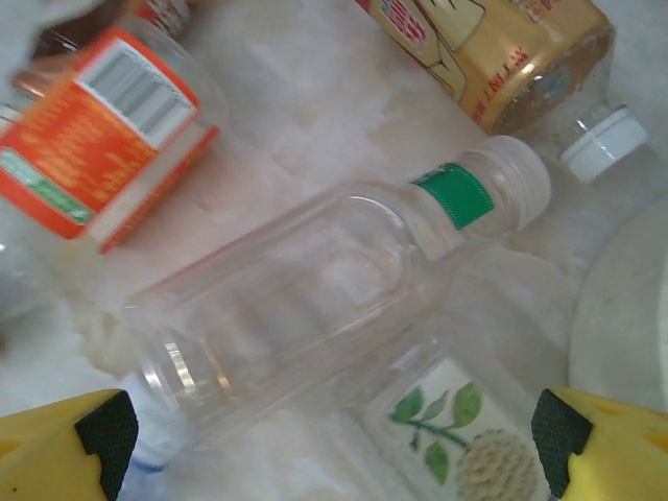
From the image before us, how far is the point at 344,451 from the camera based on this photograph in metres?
0.170

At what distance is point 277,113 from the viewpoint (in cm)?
22.2

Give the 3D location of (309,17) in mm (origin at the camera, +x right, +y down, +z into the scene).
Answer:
(-15, -142, 243)

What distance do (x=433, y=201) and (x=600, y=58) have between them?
95mm

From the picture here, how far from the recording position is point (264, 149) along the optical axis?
215 millimetres

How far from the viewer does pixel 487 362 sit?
18.1 cm

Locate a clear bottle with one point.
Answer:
(313,303)

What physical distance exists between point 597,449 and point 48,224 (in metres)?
0.177

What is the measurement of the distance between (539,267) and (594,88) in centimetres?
8.0

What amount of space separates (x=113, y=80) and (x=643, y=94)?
26.7 cm

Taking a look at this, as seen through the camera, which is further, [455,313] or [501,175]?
[455,313]

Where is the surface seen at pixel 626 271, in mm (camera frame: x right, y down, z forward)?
(113, 7, 157)

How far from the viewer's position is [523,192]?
0.517 feet

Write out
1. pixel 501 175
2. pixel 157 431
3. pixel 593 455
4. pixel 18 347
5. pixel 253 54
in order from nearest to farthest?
pixel 593 455 < pixel 157 431 < pixel 501 175 < pixel 18 347 < pixel 253 54

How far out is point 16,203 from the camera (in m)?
0.145

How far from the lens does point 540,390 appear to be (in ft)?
0.582

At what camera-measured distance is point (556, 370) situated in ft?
0.591

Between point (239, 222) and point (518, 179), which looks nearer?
point (518, 179)
